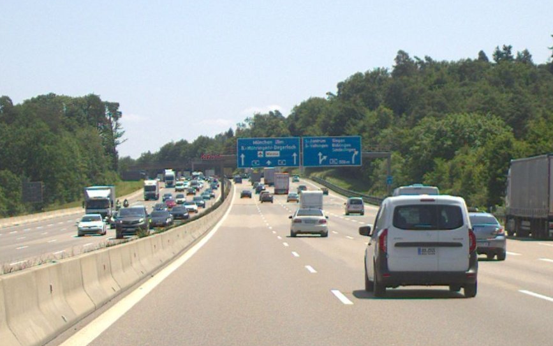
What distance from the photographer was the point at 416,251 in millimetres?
36670

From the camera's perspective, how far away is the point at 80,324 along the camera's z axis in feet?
89.1

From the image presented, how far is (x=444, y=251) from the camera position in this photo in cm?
3665

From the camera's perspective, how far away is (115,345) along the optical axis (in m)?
24.2

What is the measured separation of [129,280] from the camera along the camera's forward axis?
38210 mm

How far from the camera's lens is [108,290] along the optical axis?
33.6 m
